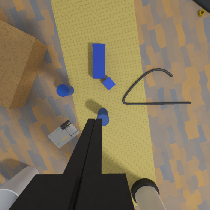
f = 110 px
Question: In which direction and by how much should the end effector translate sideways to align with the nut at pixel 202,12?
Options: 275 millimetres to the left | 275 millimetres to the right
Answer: 275 millimetres to the right

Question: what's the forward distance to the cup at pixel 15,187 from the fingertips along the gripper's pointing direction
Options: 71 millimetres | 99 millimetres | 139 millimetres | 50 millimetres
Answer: 99 millimetres

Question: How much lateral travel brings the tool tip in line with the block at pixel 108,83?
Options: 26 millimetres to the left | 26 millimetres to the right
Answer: 26 millimetres to the right

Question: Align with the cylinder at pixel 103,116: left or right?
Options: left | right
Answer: right

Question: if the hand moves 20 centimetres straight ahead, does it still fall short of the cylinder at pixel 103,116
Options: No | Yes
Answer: No

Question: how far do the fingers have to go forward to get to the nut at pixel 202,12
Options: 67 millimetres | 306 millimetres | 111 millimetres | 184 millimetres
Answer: 184 millimetres

